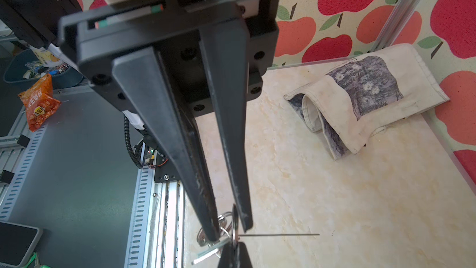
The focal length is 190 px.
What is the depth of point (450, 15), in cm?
50.4
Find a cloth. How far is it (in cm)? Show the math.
Pixel: (380, 88)
Edges: (310, 130), (424, 64)
Size in pixels = √((424 − 310)² + (130 − 64)²) = 132 px
True size ≈ 35.1 cm
Distance from the camera = focal length × true size ÷ size in pixels = 190 × 35.1 ÷ 132 = 50.5 cm
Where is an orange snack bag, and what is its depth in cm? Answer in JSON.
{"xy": [42, 106], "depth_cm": 62.5}
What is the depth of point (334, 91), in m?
0.516
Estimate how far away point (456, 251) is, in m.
0.417
